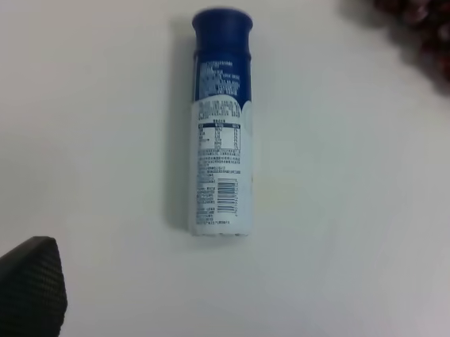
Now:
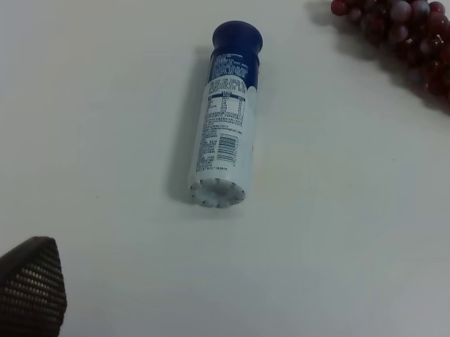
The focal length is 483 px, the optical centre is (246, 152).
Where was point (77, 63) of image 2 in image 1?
[33, 56]
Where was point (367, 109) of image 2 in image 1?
[372, 98]
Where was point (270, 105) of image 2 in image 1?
[265, 101]
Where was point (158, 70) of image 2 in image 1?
[131, 61]
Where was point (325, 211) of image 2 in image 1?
[328, 229]
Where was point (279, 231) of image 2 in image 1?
[283, 255]
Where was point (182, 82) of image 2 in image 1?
[162, 76]
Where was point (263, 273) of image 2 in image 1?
[270, 302]
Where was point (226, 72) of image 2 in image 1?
[216, 91]
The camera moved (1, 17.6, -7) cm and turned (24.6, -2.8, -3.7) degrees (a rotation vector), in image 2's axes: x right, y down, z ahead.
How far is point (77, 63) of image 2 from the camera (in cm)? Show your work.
In image 1: (33, 56)
Lens distortion: small
With the camera's turn undone = (33, 56) rotated by (-24.6, 2.8, 3.7) degrees = (60, 254)
Parallax in y = 254 − 63 = 191 px
Pixels from centre = 254 − 152 = 102 px
Depth = (focal length × move down − pixels from centre × move ahead) ÷ parallax = (483 × 17.6 − 102 × (-7)) ÷ 191 = (8500.8 − (-714)) ÷ 191 = 9214.8 ÷ 191 = 48.2 cm
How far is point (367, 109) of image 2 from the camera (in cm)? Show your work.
In image 1: (372, 98)
Lens distortion: small
With the camera's turn undone = (372, 98) rotated by (-24.6, 2.8, 3.7) degrees = (401, 322)
Parallax in y = 322 − 109 = 213 px
Pixels from centre = 322 − 152 = 170 px
Depth = (focal length × move down − pixels from centre × move ahead) ÷ parallax = (483 × 17.6 − 170 × (-7)) ÷ 213 = (8500.8 − (-1190)) ÷ 213 = 9690.8 ÷ 213 = 45.5 cm
